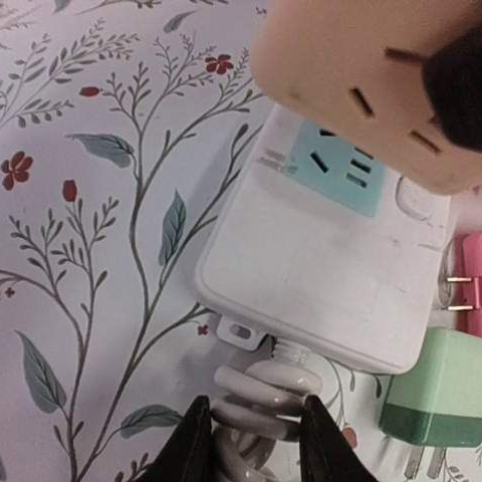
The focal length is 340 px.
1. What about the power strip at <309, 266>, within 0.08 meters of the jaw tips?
yes
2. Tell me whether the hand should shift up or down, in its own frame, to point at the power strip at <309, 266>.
up
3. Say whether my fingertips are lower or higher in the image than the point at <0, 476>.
higher
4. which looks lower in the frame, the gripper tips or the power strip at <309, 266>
the gripper tips
